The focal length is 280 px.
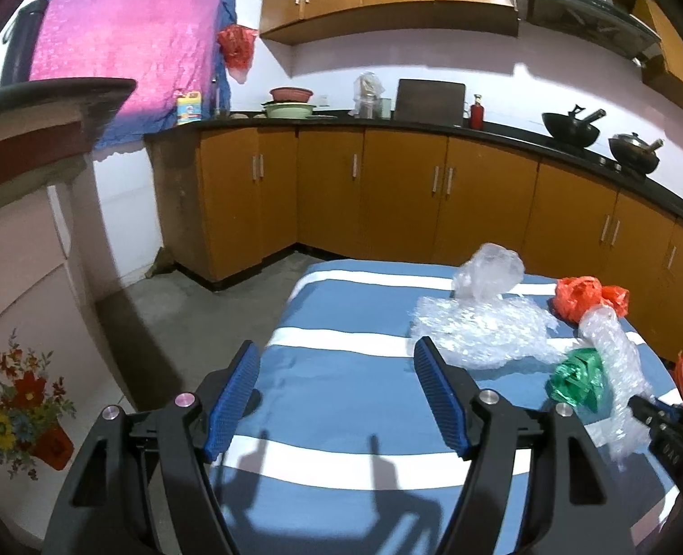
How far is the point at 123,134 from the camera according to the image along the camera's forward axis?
3.037 ft

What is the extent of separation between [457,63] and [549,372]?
169.6 cm

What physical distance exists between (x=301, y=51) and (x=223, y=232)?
1600 mm

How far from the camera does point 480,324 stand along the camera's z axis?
0.749 feet

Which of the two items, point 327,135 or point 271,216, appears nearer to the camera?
point 327,135

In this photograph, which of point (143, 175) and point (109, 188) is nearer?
point (109, 188)

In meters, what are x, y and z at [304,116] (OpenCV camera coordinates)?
(-0.243, -1.058, 1.605)

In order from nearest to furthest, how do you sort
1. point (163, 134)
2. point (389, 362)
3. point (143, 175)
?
point (389, 362) → point (163, 134) → point (143, 175)

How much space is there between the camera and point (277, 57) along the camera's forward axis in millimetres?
1543

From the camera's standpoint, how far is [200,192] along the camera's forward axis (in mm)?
985

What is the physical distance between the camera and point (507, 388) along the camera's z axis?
213 mm

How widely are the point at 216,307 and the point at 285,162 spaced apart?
2.567 feet

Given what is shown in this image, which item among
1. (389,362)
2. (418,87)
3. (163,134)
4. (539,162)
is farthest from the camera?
(418,87)

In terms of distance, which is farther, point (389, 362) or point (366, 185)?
point (366, 185)

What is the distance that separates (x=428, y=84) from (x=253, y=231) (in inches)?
51.18

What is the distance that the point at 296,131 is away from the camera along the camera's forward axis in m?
1.28

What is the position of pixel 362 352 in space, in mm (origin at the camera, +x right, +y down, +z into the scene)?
(20, 73, 260)

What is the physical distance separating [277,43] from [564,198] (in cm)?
207.5

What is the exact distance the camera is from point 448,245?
112.9 cm

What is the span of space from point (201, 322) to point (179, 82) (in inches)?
50.98

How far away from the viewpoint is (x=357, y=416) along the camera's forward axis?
196 mm

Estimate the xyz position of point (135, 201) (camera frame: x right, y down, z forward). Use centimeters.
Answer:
(-111.4, -40.7, 115.8)

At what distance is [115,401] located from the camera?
14.02 inches
